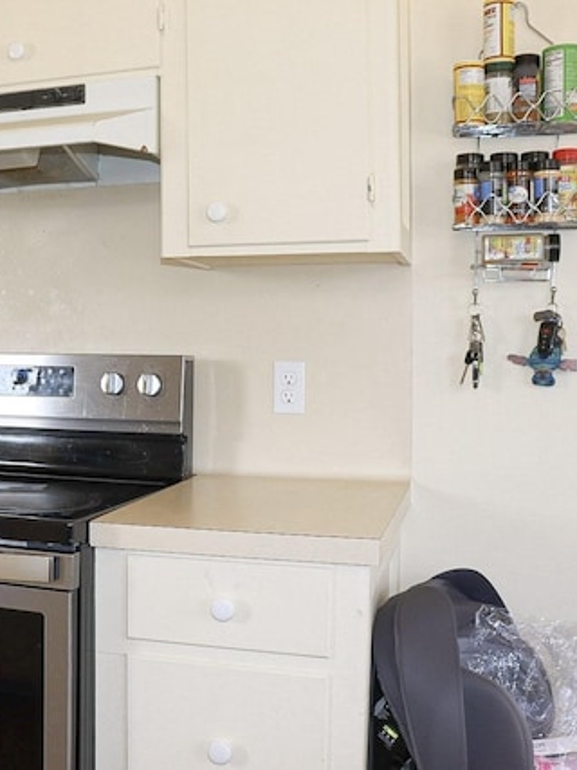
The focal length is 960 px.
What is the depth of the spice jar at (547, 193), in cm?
182.9
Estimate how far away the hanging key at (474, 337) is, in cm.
196.4
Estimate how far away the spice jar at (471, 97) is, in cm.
185.4
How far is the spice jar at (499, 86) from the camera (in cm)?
183.7
